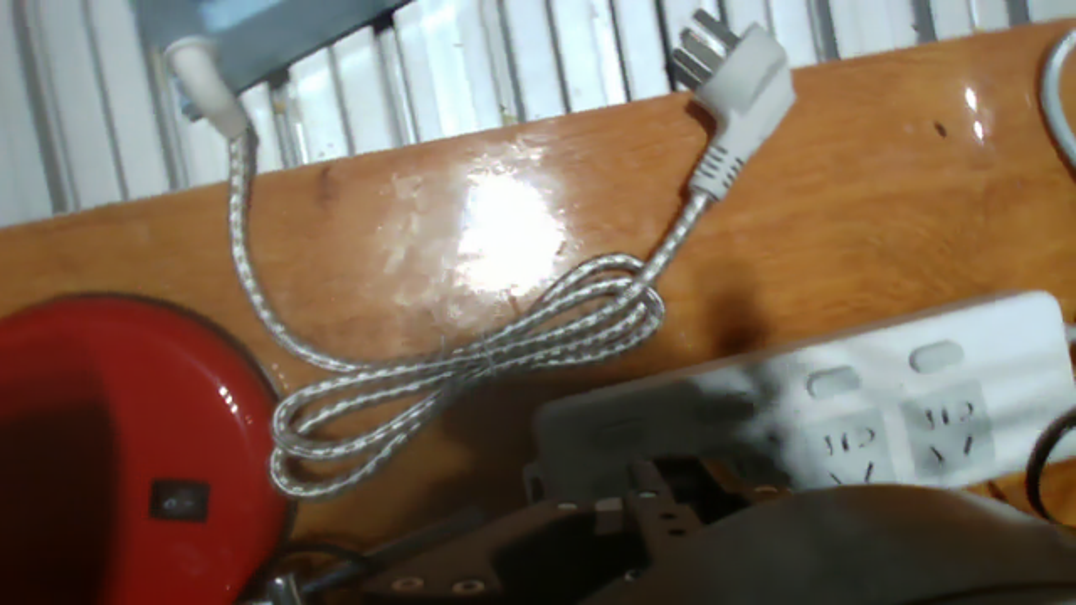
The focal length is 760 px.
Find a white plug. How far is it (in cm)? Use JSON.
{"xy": [730, 68], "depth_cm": 28.4}
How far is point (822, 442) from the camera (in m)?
0.292
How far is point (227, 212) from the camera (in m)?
0.302
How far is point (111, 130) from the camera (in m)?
0.302
